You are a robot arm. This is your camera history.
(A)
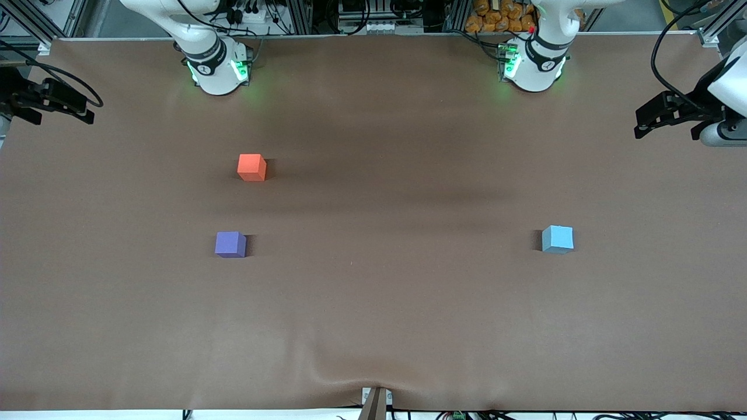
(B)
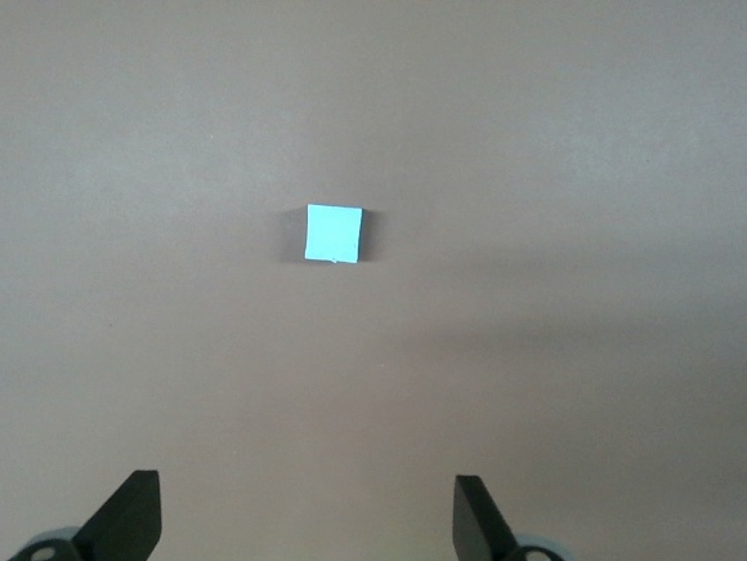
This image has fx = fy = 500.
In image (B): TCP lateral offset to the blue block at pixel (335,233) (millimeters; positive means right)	6
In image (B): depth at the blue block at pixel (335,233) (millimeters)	564
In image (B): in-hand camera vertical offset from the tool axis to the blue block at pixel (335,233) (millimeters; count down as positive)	-118
